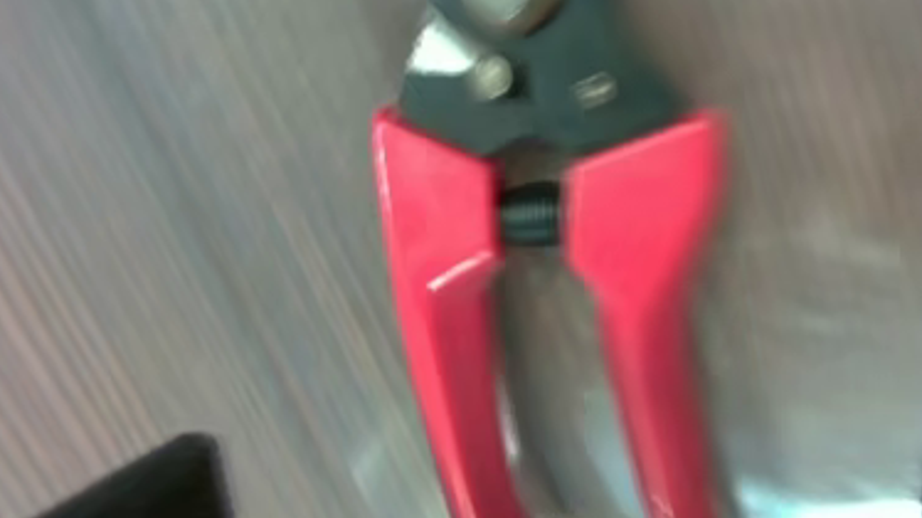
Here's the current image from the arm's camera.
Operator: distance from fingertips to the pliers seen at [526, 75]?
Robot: 52 mm.
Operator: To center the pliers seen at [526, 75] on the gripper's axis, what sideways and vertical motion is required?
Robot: Left by 7 mm and up by 39 mm.
